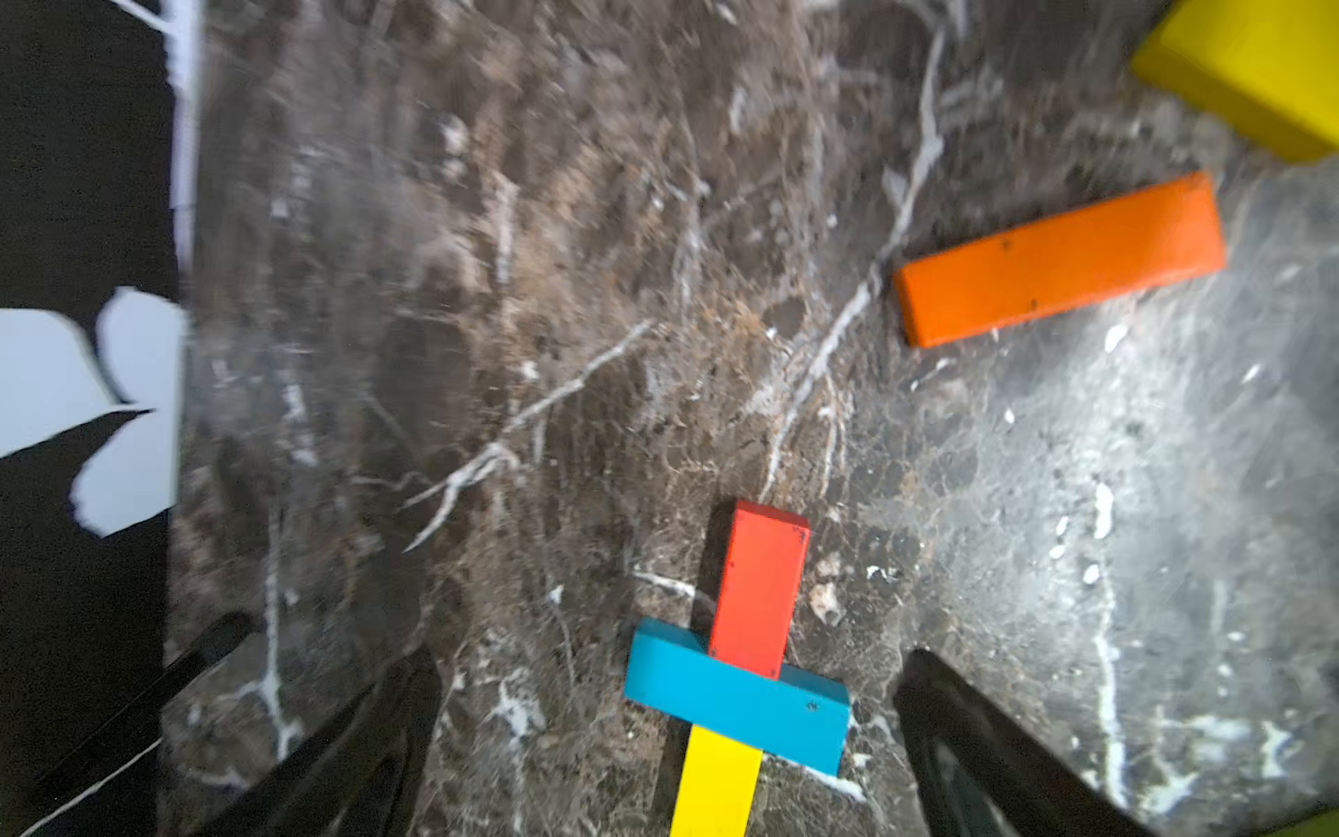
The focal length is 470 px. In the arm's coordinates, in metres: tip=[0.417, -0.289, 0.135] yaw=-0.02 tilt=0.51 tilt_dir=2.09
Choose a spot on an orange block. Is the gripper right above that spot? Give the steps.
Orange block: at (1146, 239)
Where the gripper would land: (727, 520)
Gap right in the picture ≈ 0.135 m
Gap up in the picture ≈ 0.098 m
Picture right, in the arm's axes = (cos(yaw), sin(yaw)) = (cos(-0.02), sin(-0.02)) = (1.000, -0.020)
Picture up, in the arm's axes = (-sin(yaw), cos(yaw)) = (0.020, 1.000)
Move = gap right * picture right + gap up * picture up = 0.135 * (1.000, -0.020) + 0.098 * (0.020, 1.000) = (0.137, 0.095) m
Goal = tip + move = (0.417, -0.289) + (0.137, 0.095) = (0.554, -0.194) m
Distance to move = sqrt(0.137^2 + 0.095^2) = 0.167 m
Lined up (within 0.02 m)? 0.167 >= 0.02, so no
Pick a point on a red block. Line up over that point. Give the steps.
Red block: at (769, 536)
Where the gripper would land: (727, 520)
Gap right in the picture ≈ 0.018 m
Gap up in the picture ≈ -0.001 m
Picture right, in the arm's axes = (cos(yaw), sin(yaw)) = (cos(-0.02), sin(-0.02)) = (1.000, -0.020)
Picture up, in the arm's axes = (-sin(yaw), cos(yaw)) = (0.020, 1.000)
Move = gap right * picture right + gap up * picture up = 0.018 * (1.000, -0.020) + (-0.001) * (0.020, 1.000) = (0.018, -0.001) m
Goal = tip + move = (0.417, -0.289) + (0.018, -0.001) = (0.435, -0.290) m
Distance to move = sqrt(0.018^2 + (-0.001)^2) = 0.018 m
Lined up before the move (within 0.02 m)? 0.018 < 0.02, so yes
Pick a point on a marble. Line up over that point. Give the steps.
Marble: at (555, 228)
Where the gripper would land: (727, 520)
Gap right in the picture ≈ -0.077 m
Gap up in the picture ≈ 0.121 m
Picture right, in the arm's axes = (cos(yaw), sin(yaw)) = (cos(-0.02), sin(-0.02)) = (1.000, -0.020)
Picture up, in the arm's axes = (-sin(yaw), cos(yaw)) = (0.020, 1.000)
Move = gap right * picture right + gap up * picture up = -0.077 * (1.000, -0.020) + 0.121 * (0.020, 1.000) = (-0.075, 0.123) m
Goal = tip + move = (0.417, -0.289) + (-0.075, 0.123) = (0.342, -0.166) m
Distance to move = sqrt((-0.075)^2 + 0.123^2) = 0.144 m
Lined up before the move (within 0.02 m)? 0.144 >= 0.02, so no
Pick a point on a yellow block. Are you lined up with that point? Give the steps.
Yellow block: at (718, 782)
Where the gripper would land: (727, 520)
Gap right in the picture ≈ -0.002 m
Gap up in the picture ≈ -0.102 m
Picture right, in the arm's axes = (cos(yaw), sin(yaw)) = (cos(-0.02), sin(-0.02)) = (1.000, -0.020)
Picture up, in the arm's axes = (-sin(yaw), cos(yaw)) = (0.020, 1.000)
Move = gap right * picture right + gap up * picture up = -0.002 * (1.000, -0.020) + (-0.102) * (0.020, 1.000) = (-0.004, -0.102) m
Goal = tip + move = (0.417, -0.289) + (-0.004, -0.102) = (0.413, -0.391) m
Distance to move = sqrt((-0.004)^2 + (-0.102)^2) = 0.102 m
Lined up (within 0.02 m)? 0.102 >= 0.02, so no
